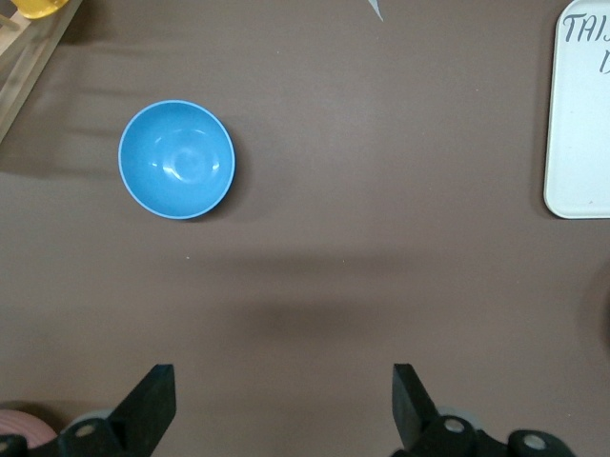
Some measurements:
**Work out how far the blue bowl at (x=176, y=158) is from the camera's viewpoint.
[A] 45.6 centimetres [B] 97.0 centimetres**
A

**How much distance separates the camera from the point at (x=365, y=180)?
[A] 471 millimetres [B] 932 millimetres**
A

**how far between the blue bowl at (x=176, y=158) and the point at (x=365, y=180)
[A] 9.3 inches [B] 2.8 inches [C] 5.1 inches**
A

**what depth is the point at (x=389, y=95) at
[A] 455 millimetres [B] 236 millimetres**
A

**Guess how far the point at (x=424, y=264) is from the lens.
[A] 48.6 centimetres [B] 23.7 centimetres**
A

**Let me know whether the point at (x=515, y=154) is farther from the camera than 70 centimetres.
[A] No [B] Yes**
A

